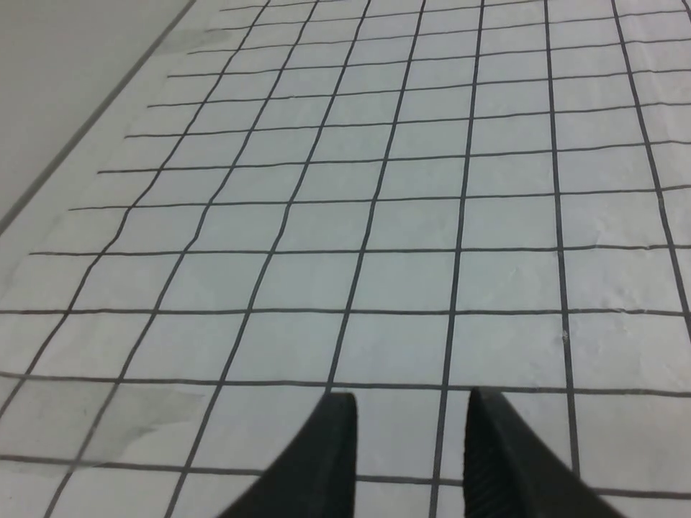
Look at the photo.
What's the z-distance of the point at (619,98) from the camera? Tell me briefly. 0.375m from the camera.
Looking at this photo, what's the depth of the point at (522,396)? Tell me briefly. Roughly 0.236m from the viewpoint.
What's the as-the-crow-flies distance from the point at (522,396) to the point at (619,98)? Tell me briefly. It comes to 0.222m.
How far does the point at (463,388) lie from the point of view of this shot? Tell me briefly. 0.244m or so.
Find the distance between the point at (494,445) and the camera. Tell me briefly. Looks like 0.092m.
